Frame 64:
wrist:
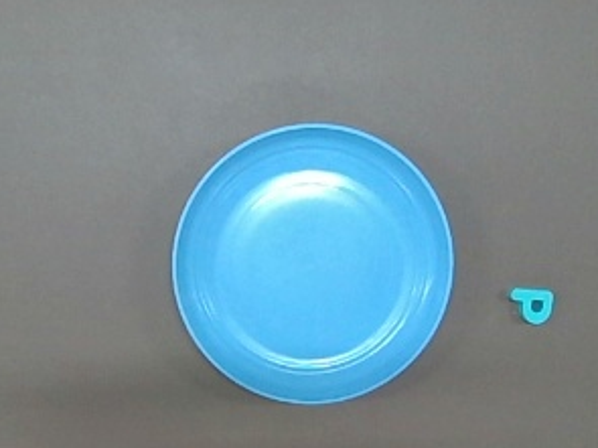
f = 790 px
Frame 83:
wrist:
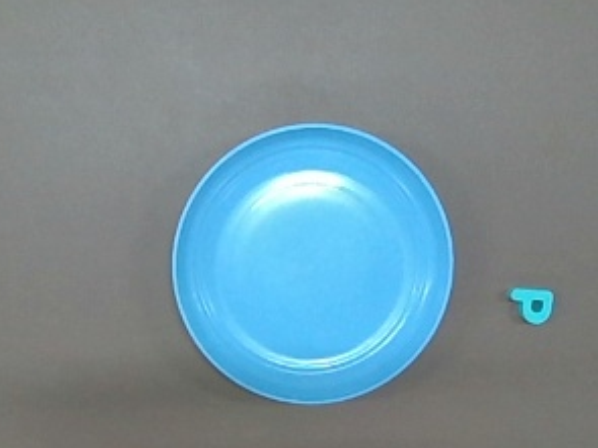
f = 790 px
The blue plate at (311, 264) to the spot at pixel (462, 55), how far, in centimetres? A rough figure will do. about 18 centimetres
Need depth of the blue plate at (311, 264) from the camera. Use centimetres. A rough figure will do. about 57 centimetres
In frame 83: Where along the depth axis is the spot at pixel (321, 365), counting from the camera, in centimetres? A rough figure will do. about 57 centimetres
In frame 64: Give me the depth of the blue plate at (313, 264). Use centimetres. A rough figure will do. about 57 centimetres
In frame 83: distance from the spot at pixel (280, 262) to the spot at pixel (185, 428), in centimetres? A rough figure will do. about 14 centimetres
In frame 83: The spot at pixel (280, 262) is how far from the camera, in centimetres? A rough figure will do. about 57 centimetres
